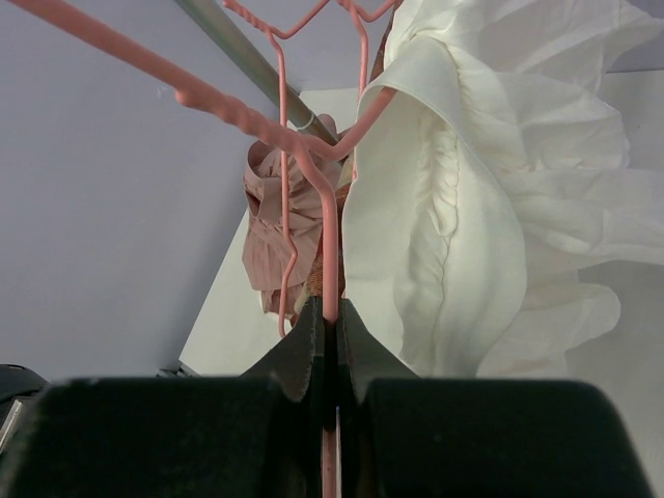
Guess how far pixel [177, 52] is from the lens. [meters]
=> 0.81
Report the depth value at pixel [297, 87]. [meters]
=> 1.00
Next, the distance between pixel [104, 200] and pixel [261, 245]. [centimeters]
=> 33
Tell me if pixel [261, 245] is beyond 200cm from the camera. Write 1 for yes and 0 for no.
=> 0
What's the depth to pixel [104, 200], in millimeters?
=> 762
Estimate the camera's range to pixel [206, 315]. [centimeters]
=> 90
